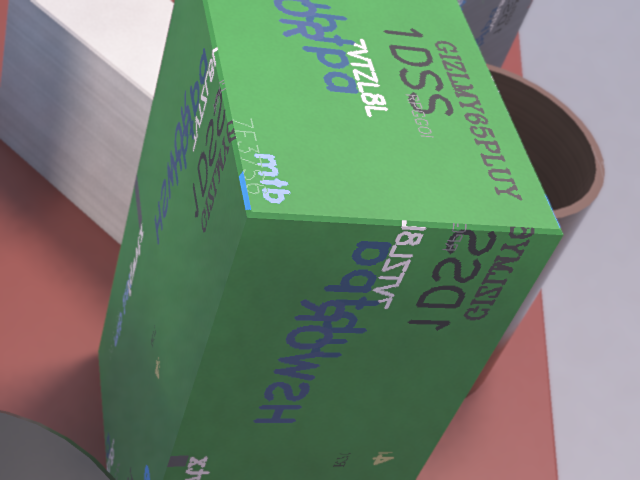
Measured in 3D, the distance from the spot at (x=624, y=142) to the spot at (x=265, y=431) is 185.8 centimetres.
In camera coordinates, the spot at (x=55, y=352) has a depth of 37.0 centimetres.
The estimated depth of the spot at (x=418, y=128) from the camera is 23.6 centimetres.
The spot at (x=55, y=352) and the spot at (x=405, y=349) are 16.4 centimetres apart.
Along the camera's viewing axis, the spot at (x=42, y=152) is 41.6 centimetres out.
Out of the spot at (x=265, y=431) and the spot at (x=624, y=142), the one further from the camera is the spot at (x=624, y=142).
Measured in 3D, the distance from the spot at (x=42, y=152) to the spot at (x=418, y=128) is 21.8 centimetres.
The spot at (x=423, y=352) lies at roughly 24.6 centimetres from the camera.
